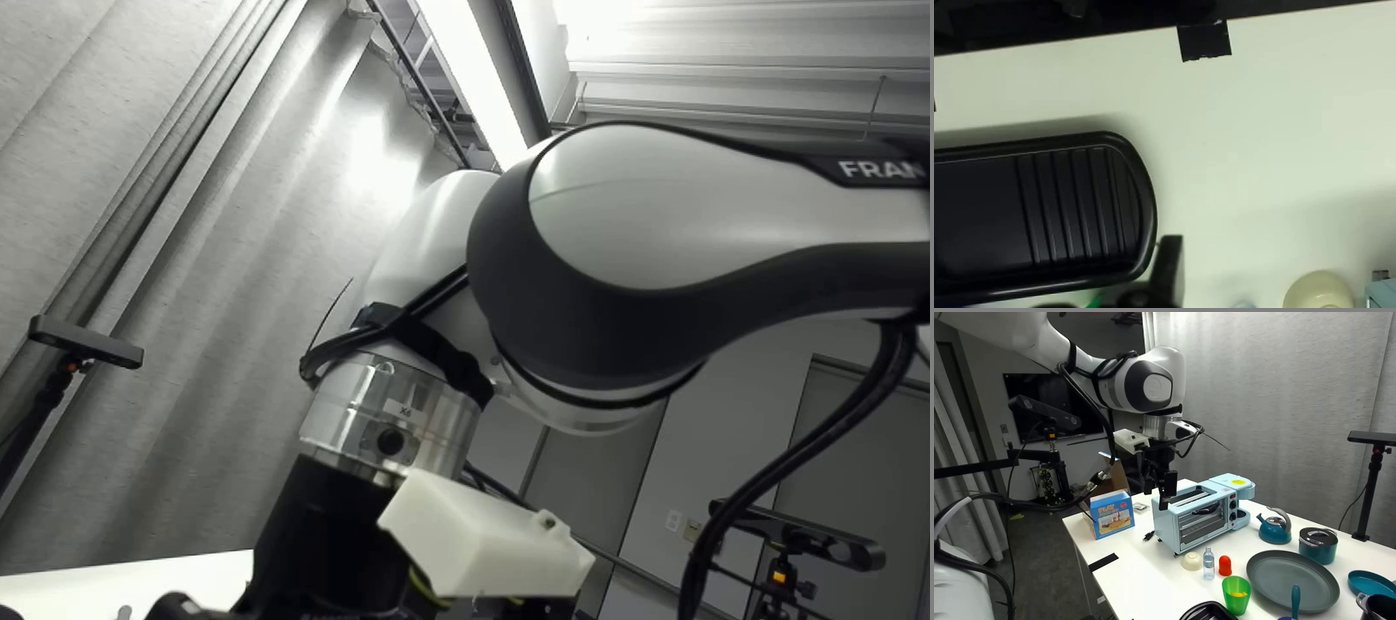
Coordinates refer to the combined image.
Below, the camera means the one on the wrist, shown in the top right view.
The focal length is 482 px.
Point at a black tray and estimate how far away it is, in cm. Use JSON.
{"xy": [1016, 216], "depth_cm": 48.6}
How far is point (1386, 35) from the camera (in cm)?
49.5
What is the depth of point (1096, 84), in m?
0.477
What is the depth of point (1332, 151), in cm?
51.0
